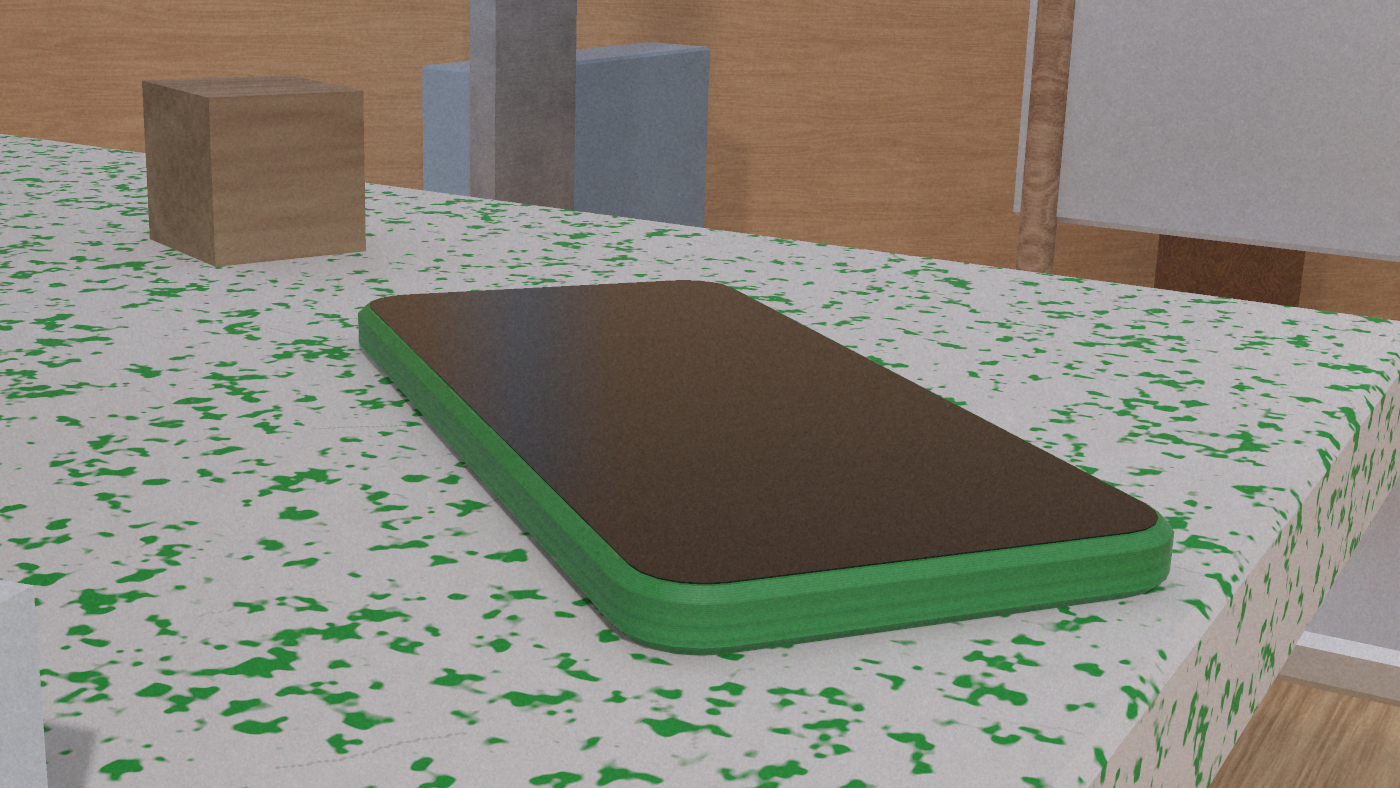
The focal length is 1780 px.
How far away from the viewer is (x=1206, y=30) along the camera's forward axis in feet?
4.125

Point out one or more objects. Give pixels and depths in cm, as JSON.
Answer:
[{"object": "phone", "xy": [749, 468], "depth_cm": 22.9}]

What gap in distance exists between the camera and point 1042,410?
0.291 metres

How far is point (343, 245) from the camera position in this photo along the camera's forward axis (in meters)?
0.394

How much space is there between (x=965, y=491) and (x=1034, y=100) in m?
1.137

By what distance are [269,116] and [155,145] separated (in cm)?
3.4

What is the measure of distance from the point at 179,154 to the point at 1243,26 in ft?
3.322

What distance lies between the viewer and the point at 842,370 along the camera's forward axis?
10.98 inches

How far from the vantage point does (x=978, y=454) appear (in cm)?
23.9

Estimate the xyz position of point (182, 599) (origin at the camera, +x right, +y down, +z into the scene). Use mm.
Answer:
(-59, 23, 203)

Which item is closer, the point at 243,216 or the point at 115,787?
the point at 115,787

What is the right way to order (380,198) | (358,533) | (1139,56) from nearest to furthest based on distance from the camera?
(358,533) < (380,198) < (1139,56)

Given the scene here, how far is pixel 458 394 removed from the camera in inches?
10.17

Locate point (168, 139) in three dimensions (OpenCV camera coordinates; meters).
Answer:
(-0.115, -0.055, 0.387)

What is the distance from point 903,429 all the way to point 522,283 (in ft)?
0.465

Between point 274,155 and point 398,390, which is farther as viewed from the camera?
point 274,155

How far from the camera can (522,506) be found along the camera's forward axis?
0.225 meters

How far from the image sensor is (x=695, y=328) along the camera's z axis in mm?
303
